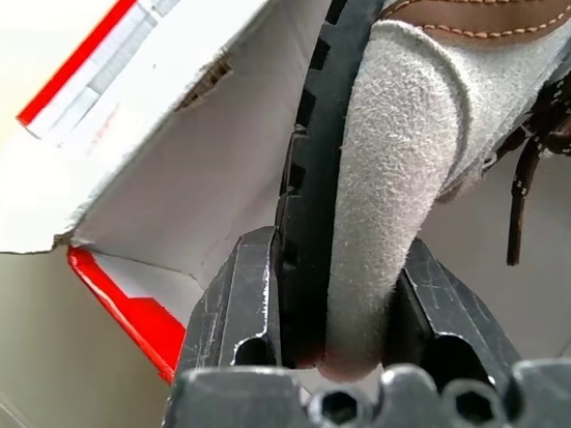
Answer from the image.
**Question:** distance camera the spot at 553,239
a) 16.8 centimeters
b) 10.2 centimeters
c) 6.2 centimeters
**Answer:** a) 16.8 centimeters

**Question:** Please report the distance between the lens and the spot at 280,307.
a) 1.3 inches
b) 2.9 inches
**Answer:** b) 2.9 inches

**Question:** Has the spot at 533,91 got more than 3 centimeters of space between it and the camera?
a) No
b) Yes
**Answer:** b) Yes

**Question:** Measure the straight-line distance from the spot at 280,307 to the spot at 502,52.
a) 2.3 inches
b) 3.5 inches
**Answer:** a) 2.3 inches

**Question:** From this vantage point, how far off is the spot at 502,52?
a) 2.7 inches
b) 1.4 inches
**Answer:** a) 2.7 inches

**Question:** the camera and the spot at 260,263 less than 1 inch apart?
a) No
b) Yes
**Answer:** a) No

